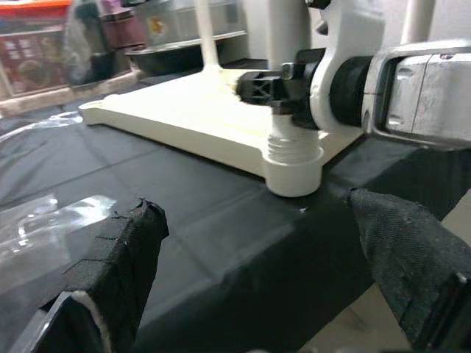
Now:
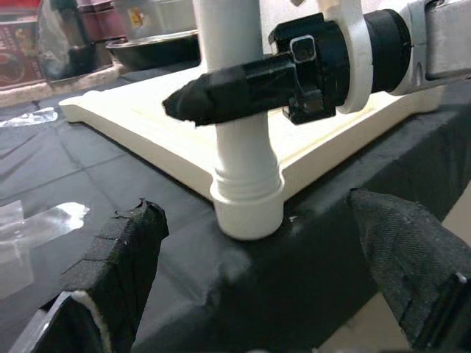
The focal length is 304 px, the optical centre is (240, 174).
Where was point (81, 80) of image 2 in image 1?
[101, 85]
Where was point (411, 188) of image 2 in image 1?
[417, 186]
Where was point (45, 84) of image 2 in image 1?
[68, 89]
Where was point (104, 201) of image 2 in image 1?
[128, 195]
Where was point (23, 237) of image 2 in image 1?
[58, 224]
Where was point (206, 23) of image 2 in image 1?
moved
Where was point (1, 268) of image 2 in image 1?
[41, 249]
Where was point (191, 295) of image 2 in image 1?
[210, 274]
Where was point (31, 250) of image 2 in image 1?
[66, 235]
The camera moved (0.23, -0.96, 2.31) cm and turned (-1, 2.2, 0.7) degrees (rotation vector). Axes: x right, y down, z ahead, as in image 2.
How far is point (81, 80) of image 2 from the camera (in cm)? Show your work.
Match in image 1: (101, 85)
Lens distortion: small
With the camera's turn undone = (101, 85) rotated by (1, -2.2, -0.7) degrees = (85, 79)
Shift in x = 85 - 81 = 4 px, too small to triangulate
Estimated depth ≈ 115.5 cm
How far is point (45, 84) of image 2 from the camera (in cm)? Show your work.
Match in image 1: (68, 89)
Lens distortion: small
With the camera's turn undone = (68, 89) rotated by (1, -2.2, -0.7) degrees = (50, 83)
Shift in x = 50 - 45 = 5 px, too small to triangulate
Estimated depth ≈ 107.5 cm
